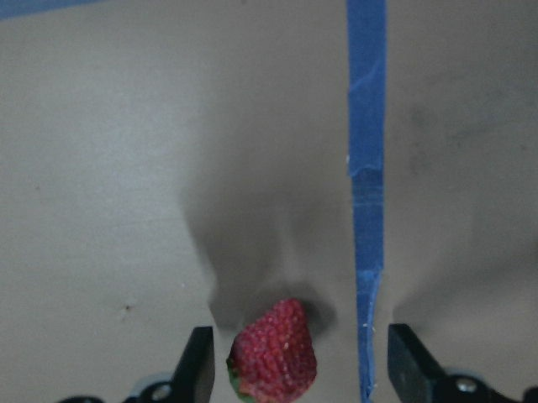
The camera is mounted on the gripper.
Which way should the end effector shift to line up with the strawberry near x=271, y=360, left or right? left
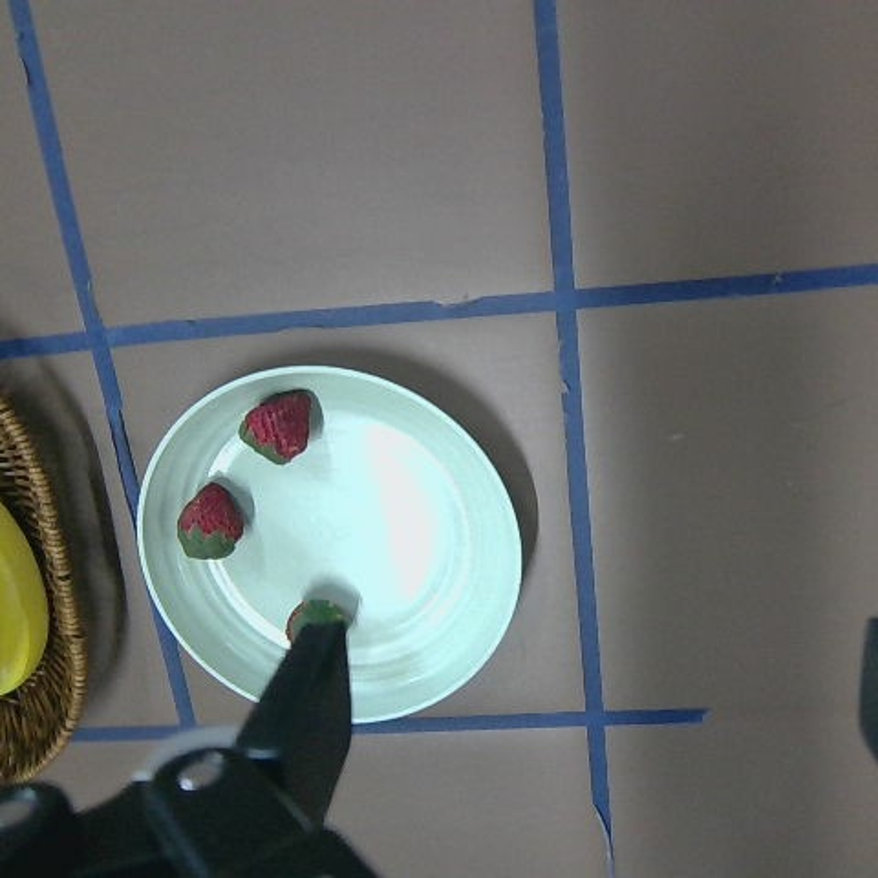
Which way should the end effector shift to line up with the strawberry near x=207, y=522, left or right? left
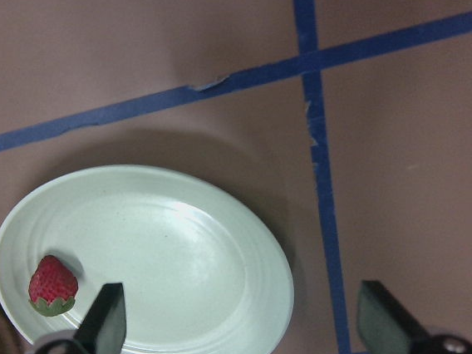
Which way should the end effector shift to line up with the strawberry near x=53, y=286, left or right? left
